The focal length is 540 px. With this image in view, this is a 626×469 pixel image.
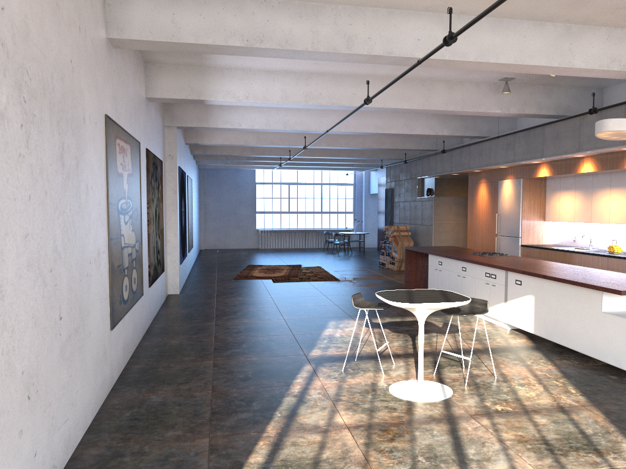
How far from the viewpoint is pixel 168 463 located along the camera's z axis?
3797mm

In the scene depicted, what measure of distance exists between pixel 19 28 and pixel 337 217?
22.4 m

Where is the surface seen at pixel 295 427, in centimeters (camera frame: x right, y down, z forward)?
(-33, 149, 444)

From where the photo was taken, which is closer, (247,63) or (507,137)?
(247,63)

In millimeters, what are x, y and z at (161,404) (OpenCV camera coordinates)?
(-1597, 1447, 4946)

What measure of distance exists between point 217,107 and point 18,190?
8639 millimetres

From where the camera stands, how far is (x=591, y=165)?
30.5ft

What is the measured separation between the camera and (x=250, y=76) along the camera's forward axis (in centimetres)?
847

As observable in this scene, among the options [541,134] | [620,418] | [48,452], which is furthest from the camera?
[541,134]

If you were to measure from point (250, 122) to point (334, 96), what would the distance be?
10.2 feet

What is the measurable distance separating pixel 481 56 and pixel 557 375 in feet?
12.0

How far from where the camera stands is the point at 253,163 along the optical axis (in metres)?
20.8

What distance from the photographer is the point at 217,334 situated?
7.72 m

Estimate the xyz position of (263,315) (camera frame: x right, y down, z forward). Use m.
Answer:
(-1.21, 1.16, 9.10)

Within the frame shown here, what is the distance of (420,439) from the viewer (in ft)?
13.8

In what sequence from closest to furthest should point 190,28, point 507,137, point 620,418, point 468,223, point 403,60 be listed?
point 620,418
point 190,28
point 403,60
point 507,137
point 468,223

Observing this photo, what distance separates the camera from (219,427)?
4.42 metres

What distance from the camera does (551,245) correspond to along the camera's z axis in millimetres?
11348

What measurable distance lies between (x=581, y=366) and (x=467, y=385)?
1622 millimetres

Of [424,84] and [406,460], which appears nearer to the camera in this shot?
[406,460]

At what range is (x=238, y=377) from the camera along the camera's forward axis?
5.74m

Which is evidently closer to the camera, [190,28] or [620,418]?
[620,418]

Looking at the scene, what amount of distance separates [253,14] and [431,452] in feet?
14.8
